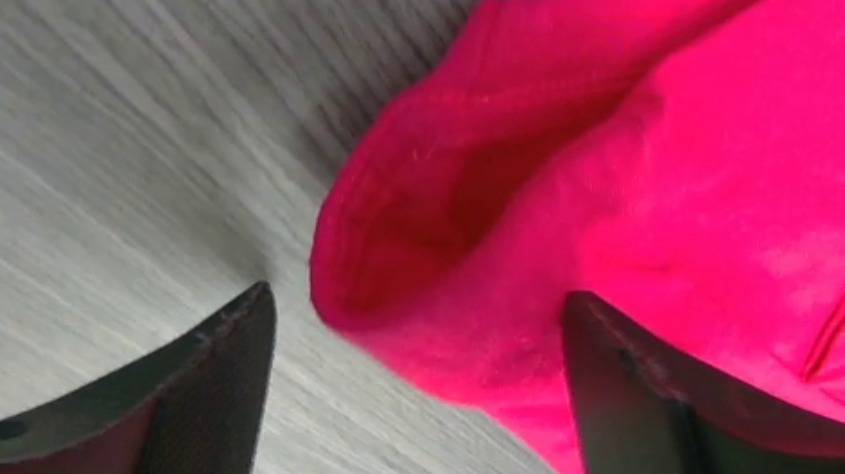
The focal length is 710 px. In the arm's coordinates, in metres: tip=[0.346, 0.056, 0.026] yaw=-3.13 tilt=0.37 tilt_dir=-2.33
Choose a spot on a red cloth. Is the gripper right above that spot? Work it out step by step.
Red cloth: at (750, 146)
Where the gripper would land: (423, 300)
Error right in the image ≈ 0.074 m
Error up in the image ≈ 0.026 m
Image right, in the arm's axes = (cos(yaw), sin(yaw)) = (cos(-3.13), sin(-3.13)) = (-1.000, -0.012)
Image up, in the arm's axes = (-sin(yaw), cos(yaw)) = (0.012, -1.000)
Move = error right × image right + error up × image up = 0.074 × (-1.000, -0.012) + 0.026 × (0.012, -1.000) = (-0.074, -0.027) m
Goal = tip + move = (0.346, 0.056) + (-0.074, -0.027) = (0.272, 0.029) m
Distance to move = √((-0.074)² + (-0.027)²) = 0.079 m
Lined up (within 0.02 m)? 0.079 ≥ 0.02, so no
